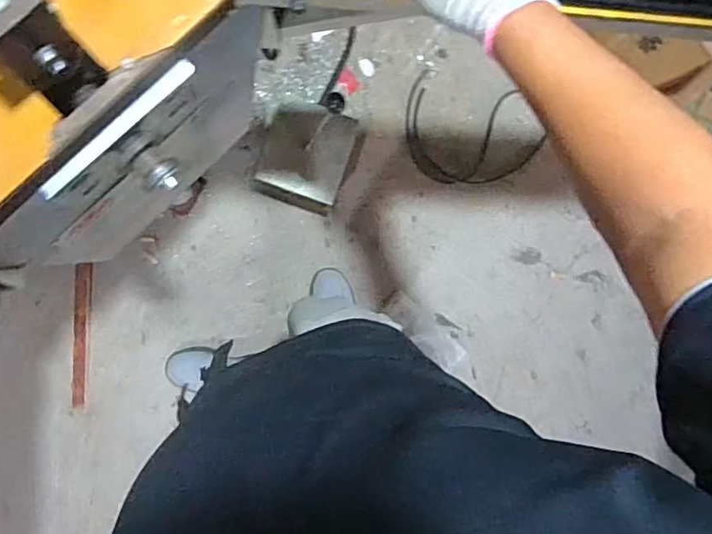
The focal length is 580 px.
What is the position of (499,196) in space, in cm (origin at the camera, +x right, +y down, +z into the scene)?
(38.5, -19.0, 159.5)

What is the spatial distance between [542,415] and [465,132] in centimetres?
79.5

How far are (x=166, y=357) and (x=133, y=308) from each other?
0.149m

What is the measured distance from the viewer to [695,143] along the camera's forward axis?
38.2 centimetres

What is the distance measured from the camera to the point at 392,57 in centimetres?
151.4

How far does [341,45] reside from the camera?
1485 millimetres

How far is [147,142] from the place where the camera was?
0.625m

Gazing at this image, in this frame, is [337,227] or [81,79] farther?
[337,227]

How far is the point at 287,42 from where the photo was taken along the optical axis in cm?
144.4

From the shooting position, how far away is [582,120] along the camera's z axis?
1.382ft

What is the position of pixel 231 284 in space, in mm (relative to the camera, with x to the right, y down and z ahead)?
(-318, 44, 1452)

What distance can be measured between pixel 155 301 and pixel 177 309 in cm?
5.7

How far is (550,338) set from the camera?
1613mm

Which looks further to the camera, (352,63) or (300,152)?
(352,63)

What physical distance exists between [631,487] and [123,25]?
560 mm

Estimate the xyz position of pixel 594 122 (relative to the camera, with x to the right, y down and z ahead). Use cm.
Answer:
(16.5, -10.1, 41.5)

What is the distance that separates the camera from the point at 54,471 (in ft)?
4.582

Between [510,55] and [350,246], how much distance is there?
1.049 meters

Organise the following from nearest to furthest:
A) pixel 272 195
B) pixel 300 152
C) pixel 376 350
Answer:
pixel 376 350 → pixel 300 152 → pixel 272 195

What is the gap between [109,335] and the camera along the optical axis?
139.3 cm

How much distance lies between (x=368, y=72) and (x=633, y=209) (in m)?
1.218

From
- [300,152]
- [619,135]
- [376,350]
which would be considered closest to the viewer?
[619,135]

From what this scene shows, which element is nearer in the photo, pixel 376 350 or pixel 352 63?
pixel 376 350
